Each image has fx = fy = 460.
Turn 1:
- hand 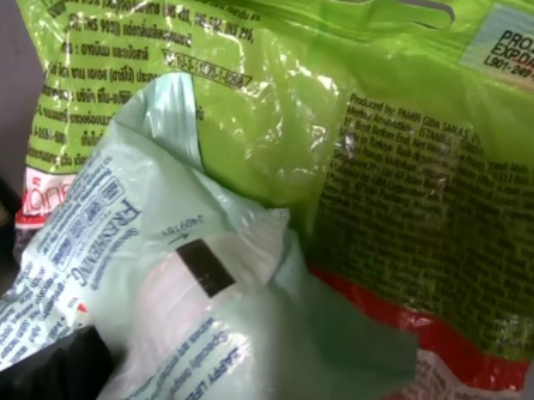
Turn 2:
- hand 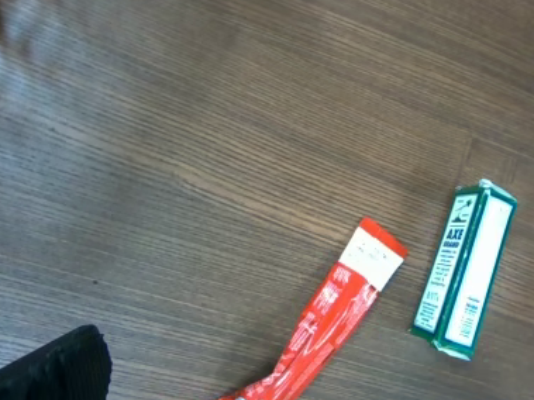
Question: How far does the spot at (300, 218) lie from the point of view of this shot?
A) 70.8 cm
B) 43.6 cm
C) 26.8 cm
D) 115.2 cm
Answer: C

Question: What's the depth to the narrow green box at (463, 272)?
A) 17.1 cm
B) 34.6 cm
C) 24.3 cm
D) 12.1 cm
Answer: C

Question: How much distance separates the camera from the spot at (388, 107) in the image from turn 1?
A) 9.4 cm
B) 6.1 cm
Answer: A

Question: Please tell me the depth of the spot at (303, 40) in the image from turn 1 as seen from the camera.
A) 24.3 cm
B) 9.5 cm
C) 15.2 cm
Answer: B

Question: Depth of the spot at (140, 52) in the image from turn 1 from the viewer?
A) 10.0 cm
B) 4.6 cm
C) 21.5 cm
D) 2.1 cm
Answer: A

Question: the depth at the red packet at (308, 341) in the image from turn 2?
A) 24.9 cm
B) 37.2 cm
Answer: A

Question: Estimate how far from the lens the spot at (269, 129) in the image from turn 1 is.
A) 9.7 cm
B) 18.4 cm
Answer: A

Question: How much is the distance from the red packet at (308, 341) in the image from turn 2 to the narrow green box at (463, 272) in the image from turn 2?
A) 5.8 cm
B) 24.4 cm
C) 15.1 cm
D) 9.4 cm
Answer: D

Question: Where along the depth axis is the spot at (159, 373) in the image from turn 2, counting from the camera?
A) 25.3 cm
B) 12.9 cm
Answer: A

